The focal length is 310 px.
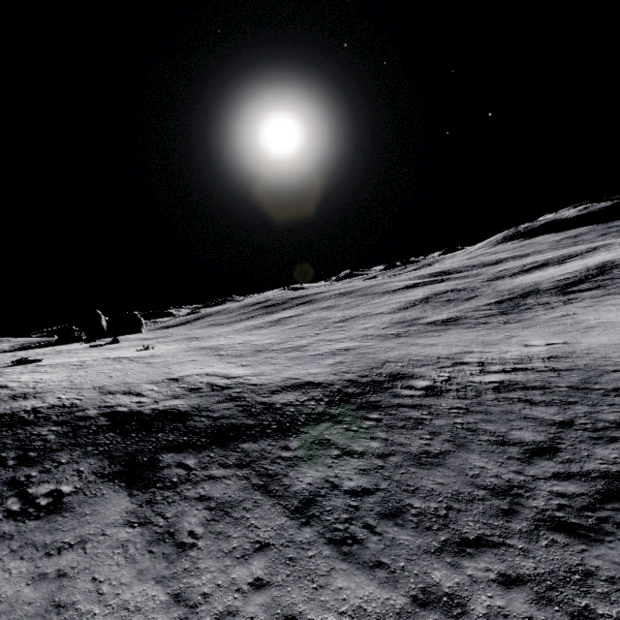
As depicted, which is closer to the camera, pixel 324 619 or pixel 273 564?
pixel 324 619

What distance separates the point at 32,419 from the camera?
17.5 meters

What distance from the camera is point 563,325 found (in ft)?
74.3

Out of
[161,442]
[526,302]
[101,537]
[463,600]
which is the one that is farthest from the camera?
[526,302]

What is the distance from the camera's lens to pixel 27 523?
10492mm

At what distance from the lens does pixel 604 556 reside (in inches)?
276

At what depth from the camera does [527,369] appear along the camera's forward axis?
54.3 feet

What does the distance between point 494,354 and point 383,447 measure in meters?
11.8

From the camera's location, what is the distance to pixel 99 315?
7081cm

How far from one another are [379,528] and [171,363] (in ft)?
83.8

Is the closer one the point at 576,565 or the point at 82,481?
the point at 576,565

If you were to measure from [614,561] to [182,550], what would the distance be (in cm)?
1085

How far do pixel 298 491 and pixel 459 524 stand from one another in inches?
200

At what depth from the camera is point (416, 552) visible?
7977 mm

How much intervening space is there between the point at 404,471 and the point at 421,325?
22597mm

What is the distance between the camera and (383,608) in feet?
22.6

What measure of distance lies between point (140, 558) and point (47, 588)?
2.21m

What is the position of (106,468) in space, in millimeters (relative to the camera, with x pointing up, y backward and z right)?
(-6798, -13305, -8752)

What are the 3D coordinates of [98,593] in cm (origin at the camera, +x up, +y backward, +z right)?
(-738, -807, -551)

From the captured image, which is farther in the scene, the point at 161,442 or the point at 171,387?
the point at 171,387

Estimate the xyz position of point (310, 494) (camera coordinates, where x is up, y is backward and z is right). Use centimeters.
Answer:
(-631, -1059, 2)

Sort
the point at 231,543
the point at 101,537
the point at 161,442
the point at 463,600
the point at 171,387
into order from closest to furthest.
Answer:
the point at 463,600 → the point at 231,543 → the point at 101,537 → the point at 161,442 → the point at 171,387

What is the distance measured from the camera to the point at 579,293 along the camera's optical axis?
30.4 metres
